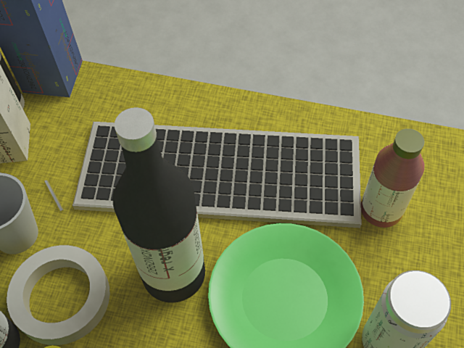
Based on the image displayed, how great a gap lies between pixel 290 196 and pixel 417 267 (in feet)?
0.565

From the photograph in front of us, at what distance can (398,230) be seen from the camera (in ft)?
2.451

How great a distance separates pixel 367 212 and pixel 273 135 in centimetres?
16.2

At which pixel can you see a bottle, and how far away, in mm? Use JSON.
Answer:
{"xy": [394, 179], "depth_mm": 658}

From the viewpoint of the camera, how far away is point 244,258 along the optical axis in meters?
0.719

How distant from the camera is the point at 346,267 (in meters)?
0.703

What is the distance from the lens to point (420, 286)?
564mm

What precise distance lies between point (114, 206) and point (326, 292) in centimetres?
28.3

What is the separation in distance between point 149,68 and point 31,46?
1043mm

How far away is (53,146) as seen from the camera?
82.1cm

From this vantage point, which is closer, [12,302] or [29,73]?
[12,302]

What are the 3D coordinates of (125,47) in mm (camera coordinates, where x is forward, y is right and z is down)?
(1856, -325, -387)

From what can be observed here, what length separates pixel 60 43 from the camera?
80.9cm

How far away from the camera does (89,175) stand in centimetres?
77.6

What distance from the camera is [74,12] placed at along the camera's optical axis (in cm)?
193.8

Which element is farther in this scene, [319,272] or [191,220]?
[319,272]

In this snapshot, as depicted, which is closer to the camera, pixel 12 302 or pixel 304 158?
pixel 12 302

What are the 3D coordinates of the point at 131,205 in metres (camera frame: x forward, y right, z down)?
(0.532, -0.088, 0.028)
